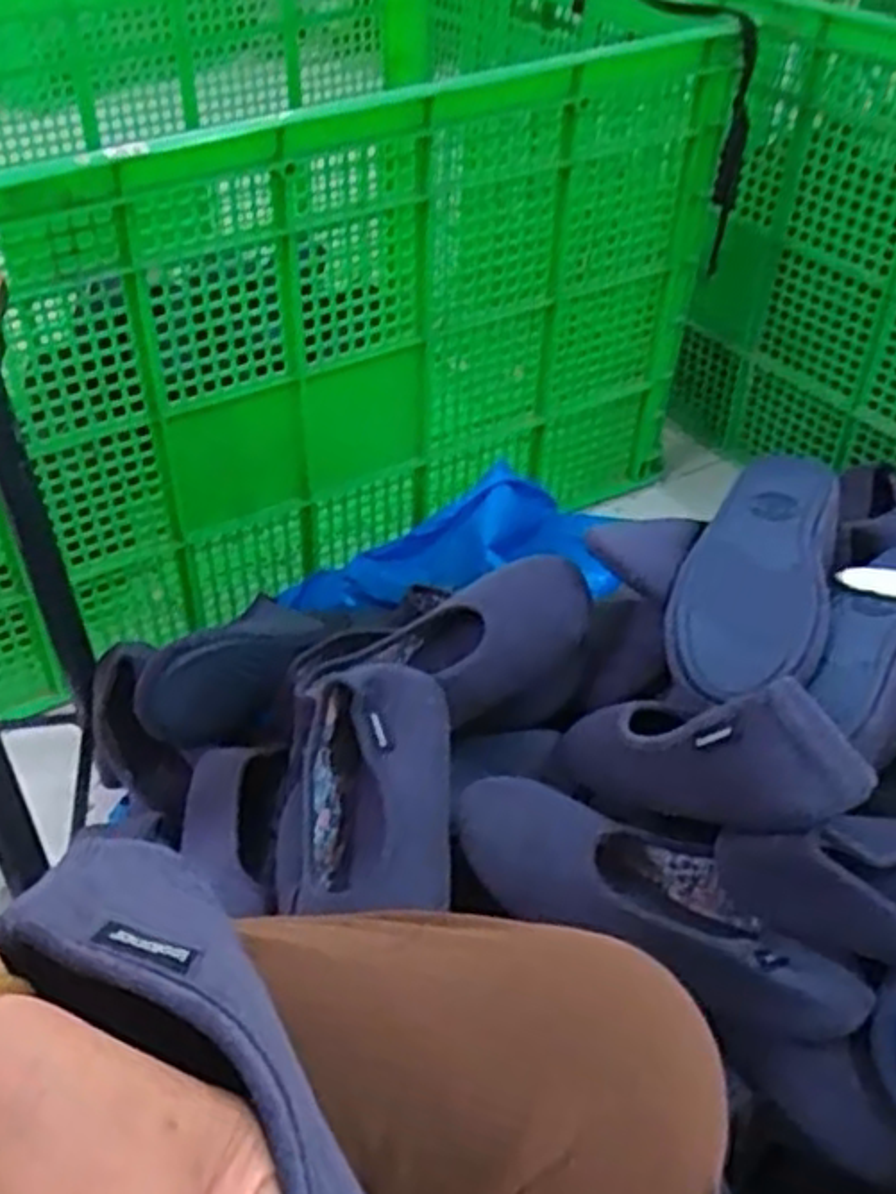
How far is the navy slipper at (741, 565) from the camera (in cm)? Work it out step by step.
Edge pixels: (763, 459), (739, 696)
True span parallel to the image plane ≈ 16.8 cm
Apparent span = sqrt((763 - 739)^2 + (696 - 459)^2) = 238 px
Focal length ≈ 1060 px
Distance from the camera = focal length * true span / apparent span = 1060 * 16.8 / 238 = 74.8 cm
